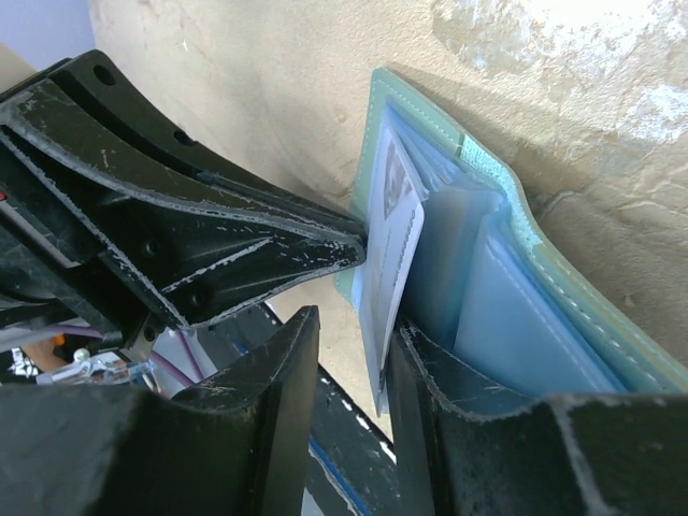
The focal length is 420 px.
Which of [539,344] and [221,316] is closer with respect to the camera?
[539,344]

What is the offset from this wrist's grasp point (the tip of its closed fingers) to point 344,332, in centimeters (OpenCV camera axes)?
(-0.3, 1.7, 6.8)

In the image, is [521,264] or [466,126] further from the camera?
[466,126]

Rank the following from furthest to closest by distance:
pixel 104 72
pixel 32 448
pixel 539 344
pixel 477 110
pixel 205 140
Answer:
pixel 205 140 > pixel 104 72 > pixel 477 110 > pixel 539 344 > pixel 32 448

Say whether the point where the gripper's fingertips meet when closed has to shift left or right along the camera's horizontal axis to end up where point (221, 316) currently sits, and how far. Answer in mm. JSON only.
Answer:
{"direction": "left", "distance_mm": 53}

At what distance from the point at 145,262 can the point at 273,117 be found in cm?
10.2

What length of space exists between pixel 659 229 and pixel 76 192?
165 mm

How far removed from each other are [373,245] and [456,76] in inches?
2.36

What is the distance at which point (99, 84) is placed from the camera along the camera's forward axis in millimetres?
143

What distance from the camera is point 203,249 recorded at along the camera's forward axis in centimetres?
16.5

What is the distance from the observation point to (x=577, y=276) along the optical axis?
0.318 feet

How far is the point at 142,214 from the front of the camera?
0.153 m

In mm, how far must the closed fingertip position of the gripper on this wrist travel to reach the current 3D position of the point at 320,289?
77

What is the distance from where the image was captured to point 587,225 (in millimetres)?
109

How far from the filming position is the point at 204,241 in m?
0.162

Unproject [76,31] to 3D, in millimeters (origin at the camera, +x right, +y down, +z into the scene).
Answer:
(-327, -276, 495)

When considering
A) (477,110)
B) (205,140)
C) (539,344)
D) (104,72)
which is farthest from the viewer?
(205,140)

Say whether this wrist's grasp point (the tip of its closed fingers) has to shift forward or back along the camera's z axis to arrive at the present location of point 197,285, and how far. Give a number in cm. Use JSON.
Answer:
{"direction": "forward", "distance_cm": 2.5}

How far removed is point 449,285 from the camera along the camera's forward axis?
4.79 inches

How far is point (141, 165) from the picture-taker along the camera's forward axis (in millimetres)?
140

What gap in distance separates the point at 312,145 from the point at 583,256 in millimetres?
127

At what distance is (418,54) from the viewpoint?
0.136m

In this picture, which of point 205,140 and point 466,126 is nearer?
point 466,126

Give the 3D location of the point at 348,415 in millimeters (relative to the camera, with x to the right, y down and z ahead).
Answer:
(-2, 83, 231)

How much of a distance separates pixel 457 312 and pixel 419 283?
1.5cm

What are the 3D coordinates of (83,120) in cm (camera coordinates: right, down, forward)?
(-8.5, -4.5, 13.2)

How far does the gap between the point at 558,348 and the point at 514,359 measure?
13 millimetres
